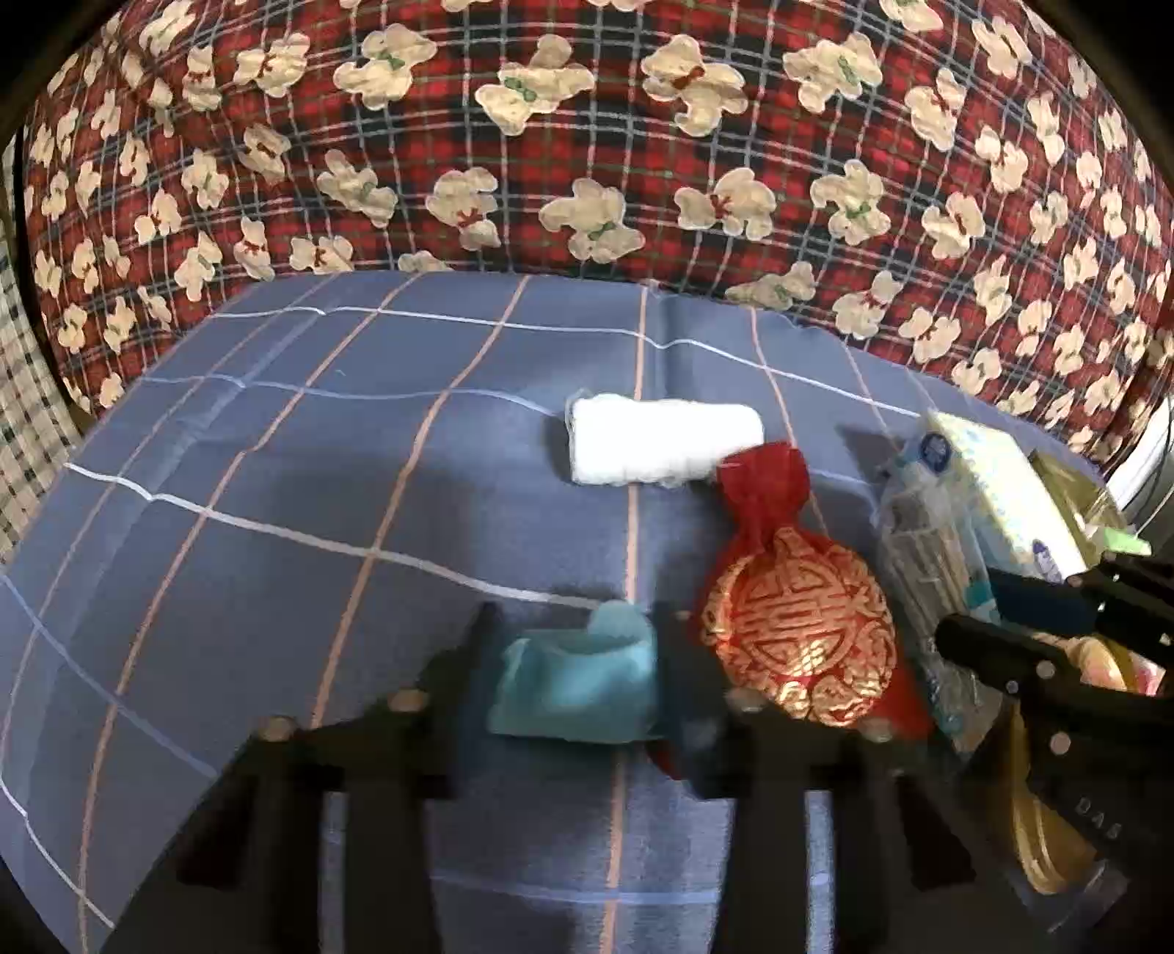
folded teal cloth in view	true
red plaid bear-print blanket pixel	(x=588, y=147)
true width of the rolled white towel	0.035 meters
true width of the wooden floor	no wooden floor in this image
